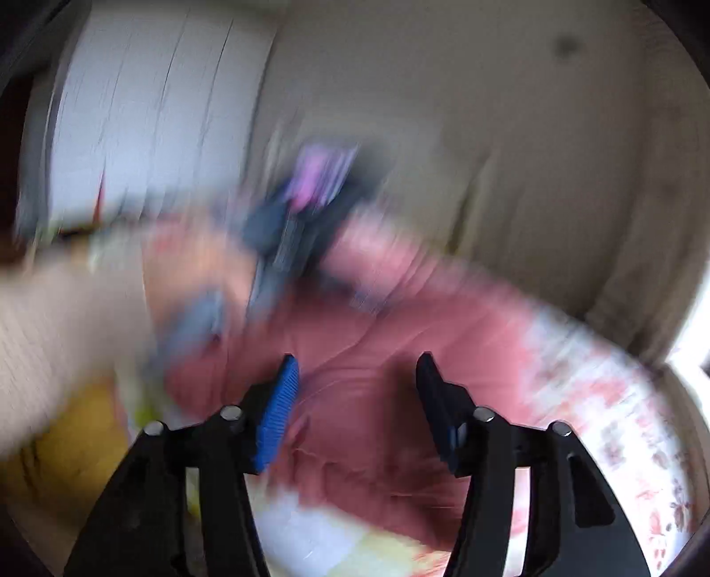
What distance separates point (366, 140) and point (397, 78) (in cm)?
43.0

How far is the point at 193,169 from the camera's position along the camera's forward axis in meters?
1.77

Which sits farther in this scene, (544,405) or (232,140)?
(232,140)

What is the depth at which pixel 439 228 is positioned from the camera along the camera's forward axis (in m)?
1.26

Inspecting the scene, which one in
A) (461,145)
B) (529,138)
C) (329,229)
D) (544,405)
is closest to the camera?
(329,229)

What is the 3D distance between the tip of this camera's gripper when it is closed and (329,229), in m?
0.10

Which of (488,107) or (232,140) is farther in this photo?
(232,140)

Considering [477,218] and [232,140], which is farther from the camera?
[232,140]

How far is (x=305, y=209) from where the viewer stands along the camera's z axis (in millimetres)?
187

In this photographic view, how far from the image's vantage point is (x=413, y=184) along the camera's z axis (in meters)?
1.28

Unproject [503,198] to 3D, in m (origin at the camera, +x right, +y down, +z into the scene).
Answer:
(0.662, -0.427, 1.070)

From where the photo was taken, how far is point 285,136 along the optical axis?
1.73m

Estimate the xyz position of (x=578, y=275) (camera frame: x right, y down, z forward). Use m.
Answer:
(0.989, -0.078, 0.936)

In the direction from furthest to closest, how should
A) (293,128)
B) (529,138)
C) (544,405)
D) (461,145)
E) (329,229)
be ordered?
(293,128) → (461,145) → (529,138) → (544,405) → (329,229)

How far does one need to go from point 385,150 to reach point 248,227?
4.486 feet

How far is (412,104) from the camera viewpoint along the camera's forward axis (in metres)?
1.18

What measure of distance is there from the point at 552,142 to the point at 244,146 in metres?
2.28

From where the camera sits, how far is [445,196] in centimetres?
120.3

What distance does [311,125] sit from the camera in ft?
5.04

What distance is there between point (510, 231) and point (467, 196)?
0.835 feet

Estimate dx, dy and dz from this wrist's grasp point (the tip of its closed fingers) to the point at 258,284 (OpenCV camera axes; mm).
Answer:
(-67, -42, 48)

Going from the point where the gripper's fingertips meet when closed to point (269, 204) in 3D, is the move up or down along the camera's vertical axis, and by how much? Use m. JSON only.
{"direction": "up", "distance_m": 0.097}

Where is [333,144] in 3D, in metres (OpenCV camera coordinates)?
(-0.141, -0.899, 1.488)

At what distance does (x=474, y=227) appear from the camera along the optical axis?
3.819 ft

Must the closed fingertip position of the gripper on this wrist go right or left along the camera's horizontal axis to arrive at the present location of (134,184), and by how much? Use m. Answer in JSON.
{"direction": "left", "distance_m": 1.626}

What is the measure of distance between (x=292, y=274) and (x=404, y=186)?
4.176ft

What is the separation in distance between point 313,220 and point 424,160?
1243mm
